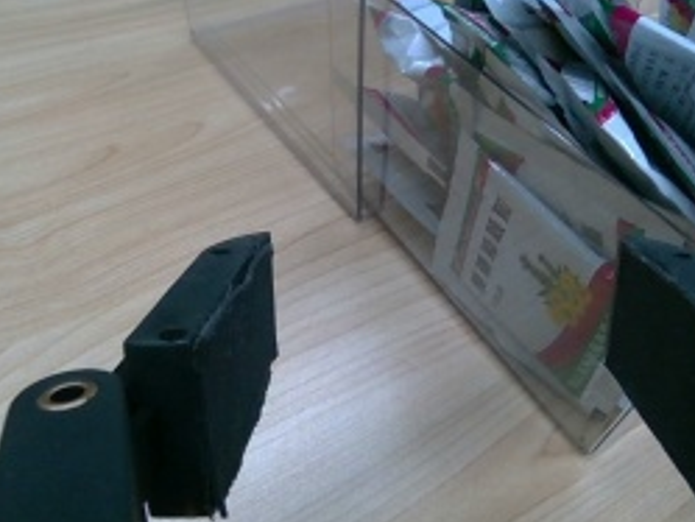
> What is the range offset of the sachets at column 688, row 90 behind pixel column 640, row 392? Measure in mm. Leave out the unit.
67
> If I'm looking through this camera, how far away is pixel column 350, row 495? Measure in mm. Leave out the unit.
188
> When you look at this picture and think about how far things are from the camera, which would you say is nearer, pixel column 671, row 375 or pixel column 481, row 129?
pixel column 671, row 375
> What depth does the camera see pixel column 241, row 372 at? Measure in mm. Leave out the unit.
85
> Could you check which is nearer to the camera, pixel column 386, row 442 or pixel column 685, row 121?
pixel column 685, row 121
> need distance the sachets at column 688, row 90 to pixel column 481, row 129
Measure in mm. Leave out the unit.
56
